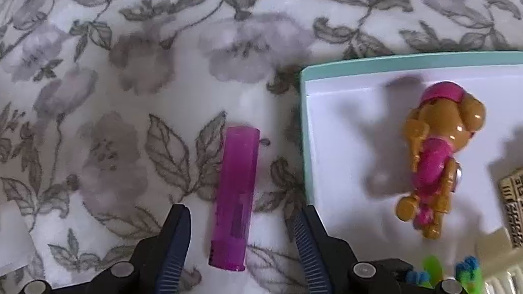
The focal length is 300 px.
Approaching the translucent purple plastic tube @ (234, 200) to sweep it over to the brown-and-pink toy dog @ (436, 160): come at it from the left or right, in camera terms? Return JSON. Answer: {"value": "left"}
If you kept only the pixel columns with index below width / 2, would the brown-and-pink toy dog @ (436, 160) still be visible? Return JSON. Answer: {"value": "no"}
